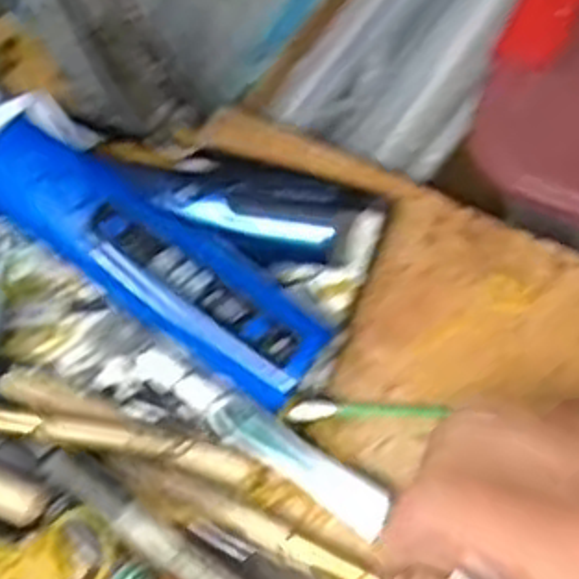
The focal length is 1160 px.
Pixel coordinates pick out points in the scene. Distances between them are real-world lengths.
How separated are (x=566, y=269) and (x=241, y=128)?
0.451ft

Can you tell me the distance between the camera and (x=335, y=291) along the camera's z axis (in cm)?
42.3

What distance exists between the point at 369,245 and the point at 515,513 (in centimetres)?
17.1

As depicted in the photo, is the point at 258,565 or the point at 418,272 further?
the point at 418,272

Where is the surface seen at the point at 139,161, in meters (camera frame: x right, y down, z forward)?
(-0.056, -0.047, 0.445)

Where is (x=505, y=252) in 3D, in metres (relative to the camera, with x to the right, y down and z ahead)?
(0.077, -0.013, 0.416)

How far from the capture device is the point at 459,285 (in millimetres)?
416

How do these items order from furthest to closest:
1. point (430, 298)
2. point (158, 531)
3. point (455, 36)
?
point (455, 36) > point (430, 298) > point (158, 531)

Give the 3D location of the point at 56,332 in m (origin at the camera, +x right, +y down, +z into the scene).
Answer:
(-0.085, 0.016, 0.431)

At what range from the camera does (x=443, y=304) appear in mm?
415

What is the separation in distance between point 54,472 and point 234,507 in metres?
0.060

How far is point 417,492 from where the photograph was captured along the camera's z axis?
0.944ft

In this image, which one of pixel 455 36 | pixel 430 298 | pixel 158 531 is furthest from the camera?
pixel 455 36

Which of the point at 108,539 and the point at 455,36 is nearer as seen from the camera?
the point at 108,539

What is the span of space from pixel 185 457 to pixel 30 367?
0.239 ft

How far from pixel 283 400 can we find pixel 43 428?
0.272 ft

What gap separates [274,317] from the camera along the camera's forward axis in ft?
1.254

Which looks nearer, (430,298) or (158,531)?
(158,531)

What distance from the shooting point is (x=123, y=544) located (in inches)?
14.87

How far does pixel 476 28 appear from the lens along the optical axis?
54.5 centimetres

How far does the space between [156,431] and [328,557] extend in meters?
0.073

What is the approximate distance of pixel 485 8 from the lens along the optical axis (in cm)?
54.6

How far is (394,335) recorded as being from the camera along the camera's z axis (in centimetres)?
41.4
